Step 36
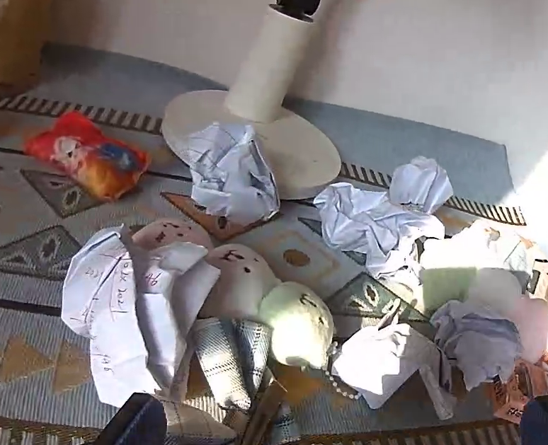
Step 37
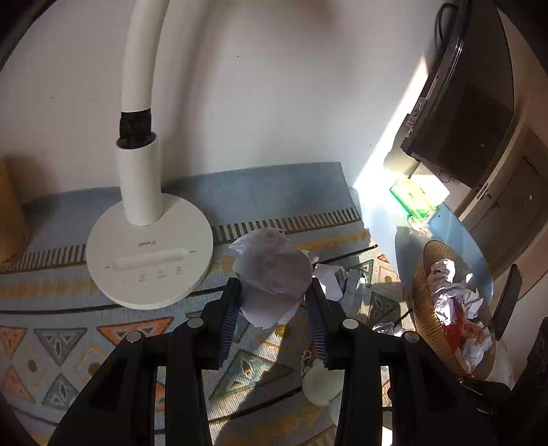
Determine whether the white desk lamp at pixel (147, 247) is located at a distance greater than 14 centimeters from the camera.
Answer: yes
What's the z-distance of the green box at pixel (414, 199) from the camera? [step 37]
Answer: roughly 46.0 centimeters
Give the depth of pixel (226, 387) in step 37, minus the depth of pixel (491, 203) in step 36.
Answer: -33.3 centimeters
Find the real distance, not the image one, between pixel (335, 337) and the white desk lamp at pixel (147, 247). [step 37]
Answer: roughly 20.3 centimeters
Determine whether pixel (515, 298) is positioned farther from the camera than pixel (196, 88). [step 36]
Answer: no
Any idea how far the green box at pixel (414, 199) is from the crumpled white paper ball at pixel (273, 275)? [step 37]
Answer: roughly 53.3 centimeters
